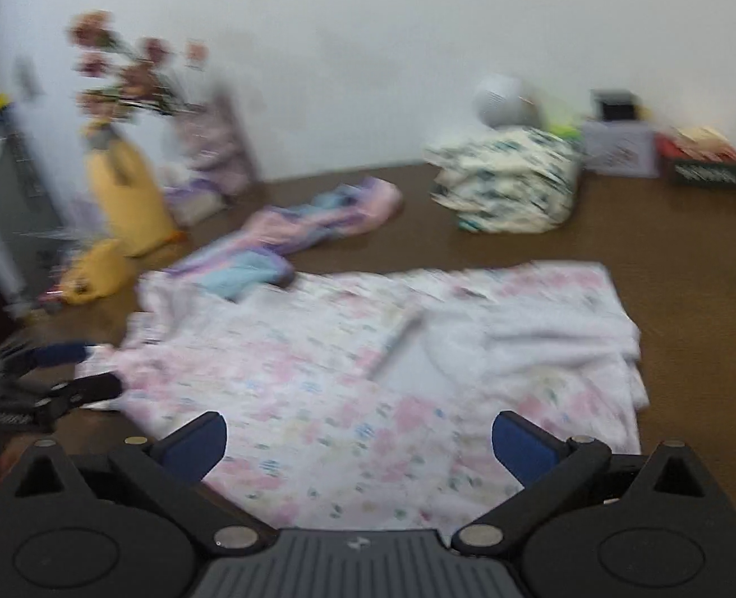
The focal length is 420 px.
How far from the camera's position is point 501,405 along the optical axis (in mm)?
206

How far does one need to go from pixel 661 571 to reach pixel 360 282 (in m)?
0.348

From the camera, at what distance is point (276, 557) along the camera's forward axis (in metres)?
0.049

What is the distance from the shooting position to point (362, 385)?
272 millimetres

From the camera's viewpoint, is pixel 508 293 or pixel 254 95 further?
pixel 254 95

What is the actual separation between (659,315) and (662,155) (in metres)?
0.266

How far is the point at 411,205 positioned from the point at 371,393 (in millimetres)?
325

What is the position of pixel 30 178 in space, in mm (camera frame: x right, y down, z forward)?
(-2436, -905, 2211)

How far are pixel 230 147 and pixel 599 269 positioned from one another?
84.5cm

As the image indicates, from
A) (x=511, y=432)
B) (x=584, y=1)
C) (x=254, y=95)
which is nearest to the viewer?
(x=511, y=432)

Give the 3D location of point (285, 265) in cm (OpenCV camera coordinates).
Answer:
(-9.5, -3.9, 47.5)

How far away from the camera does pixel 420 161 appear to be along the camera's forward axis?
678mm

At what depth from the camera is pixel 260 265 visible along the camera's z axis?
475mm

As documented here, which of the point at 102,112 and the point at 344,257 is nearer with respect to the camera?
the point at 344,257

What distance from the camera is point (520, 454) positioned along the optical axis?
10.6 cm

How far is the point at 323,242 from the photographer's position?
1.668 feet

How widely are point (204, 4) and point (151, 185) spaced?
0.435 meters

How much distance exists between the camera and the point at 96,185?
727 millimetres

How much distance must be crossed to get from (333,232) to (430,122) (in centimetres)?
28.4

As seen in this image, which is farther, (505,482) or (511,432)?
(505,482)

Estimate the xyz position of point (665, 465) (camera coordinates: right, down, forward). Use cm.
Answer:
(6.2, 3.4, 6.6)

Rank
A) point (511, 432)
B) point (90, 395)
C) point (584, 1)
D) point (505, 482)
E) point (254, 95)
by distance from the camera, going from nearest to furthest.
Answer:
point (511, 432) < point (505, 482) < point (90, 395) < point (584, 1) < point (254, 95)

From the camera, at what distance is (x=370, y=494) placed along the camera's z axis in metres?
0.204
